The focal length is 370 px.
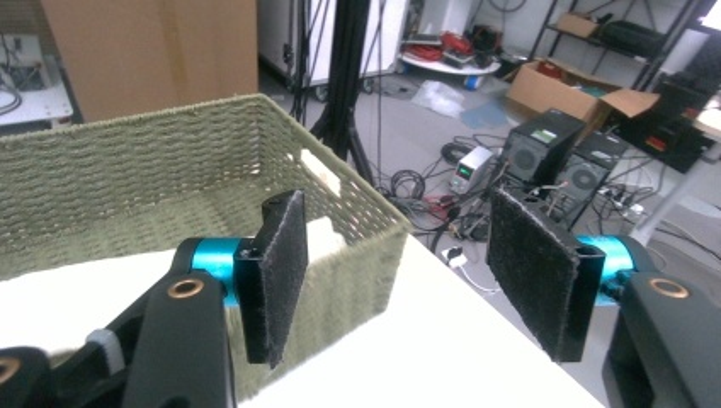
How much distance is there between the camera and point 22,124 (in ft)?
4.985

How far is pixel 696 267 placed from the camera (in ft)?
5.018

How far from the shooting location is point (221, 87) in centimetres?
173.4

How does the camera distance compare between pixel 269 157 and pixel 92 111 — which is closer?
pixel 269 157

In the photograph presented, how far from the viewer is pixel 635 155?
229.3 cm

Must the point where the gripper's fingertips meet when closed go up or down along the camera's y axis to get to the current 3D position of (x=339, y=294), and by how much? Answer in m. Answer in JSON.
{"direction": "down", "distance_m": 0.063}

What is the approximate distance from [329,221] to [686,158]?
8.629ft

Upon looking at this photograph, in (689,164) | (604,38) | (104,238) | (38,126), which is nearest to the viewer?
(104,238)

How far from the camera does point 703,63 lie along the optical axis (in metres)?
2.114

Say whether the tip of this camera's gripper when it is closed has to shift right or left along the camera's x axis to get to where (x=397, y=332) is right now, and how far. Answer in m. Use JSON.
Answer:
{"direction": "right", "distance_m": 0.028}

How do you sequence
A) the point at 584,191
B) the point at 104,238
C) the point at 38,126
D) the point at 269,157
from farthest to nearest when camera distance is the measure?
the point at 38,126
the point at 584,191
the point at 269,157
the point at 104,238

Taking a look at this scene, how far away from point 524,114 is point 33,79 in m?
2.741

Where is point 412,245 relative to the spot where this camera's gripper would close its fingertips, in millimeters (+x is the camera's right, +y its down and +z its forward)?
(59, 44, 362)

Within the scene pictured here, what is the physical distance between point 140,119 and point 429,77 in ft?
8.862

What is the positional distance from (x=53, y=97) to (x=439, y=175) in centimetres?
178.9

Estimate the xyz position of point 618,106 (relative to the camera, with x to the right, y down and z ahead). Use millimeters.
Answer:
(1436, -547, 2029)

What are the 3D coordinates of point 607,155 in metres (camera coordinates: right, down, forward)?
(0.967, -0.192, 1.423)

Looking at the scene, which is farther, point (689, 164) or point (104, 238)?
point (689, 164)

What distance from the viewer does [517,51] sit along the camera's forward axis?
3.015m

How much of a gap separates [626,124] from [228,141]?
2735 mm

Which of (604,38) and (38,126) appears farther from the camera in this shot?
(604,38)

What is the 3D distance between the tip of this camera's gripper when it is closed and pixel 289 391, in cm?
24.8

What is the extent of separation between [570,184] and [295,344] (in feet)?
4.823

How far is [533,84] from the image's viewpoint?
231.2 cm

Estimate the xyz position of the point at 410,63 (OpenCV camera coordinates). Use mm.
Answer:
(390, -1067, 2782)

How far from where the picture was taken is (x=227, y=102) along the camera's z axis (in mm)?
417

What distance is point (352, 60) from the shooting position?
1.213m
